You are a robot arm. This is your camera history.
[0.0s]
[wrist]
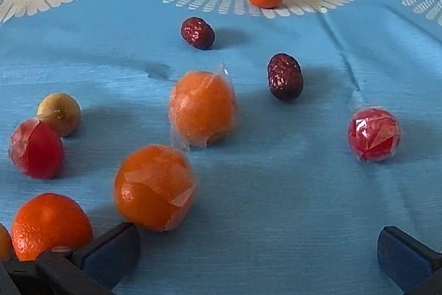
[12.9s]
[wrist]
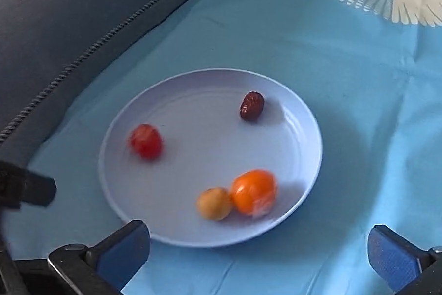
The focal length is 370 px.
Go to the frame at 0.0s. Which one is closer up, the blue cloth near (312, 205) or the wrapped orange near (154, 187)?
The wrapped orange

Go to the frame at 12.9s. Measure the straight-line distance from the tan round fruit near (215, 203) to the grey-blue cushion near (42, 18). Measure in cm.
About 26.7 centimetres

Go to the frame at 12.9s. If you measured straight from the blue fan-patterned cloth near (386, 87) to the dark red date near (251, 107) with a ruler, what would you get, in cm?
About 15.8 centimetres

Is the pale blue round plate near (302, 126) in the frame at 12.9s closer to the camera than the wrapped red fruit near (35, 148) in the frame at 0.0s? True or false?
False

